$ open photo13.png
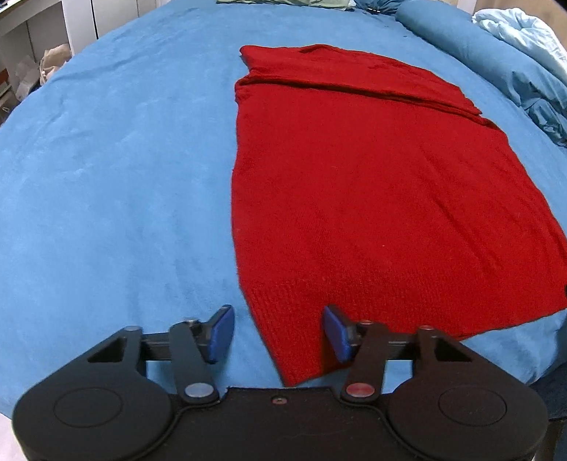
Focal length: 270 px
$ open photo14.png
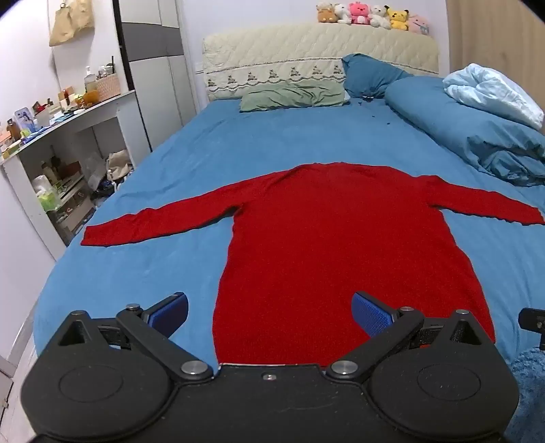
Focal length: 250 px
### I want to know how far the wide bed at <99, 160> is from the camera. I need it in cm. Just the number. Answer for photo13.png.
19.6

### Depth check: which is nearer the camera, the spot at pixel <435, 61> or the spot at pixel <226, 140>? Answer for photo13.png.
spot at pixel <226, 140>

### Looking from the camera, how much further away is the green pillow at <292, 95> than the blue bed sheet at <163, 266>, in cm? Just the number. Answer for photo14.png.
86.4

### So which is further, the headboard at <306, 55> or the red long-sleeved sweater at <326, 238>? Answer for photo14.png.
headboard

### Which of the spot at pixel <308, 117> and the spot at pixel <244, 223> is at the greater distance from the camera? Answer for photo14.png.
spot at pixel <308, 117>

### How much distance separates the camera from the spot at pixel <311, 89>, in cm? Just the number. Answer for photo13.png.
30.7

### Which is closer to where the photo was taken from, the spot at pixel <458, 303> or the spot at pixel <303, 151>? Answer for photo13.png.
spot at pixel <458, 303>

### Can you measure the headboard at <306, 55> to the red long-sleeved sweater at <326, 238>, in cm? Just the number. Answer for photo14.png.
163.4

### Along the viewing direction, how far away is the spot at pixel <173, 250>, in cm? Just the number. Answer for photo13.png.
15.7

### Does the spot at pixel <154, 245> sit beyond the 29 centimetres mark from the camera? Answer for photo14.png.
Yes

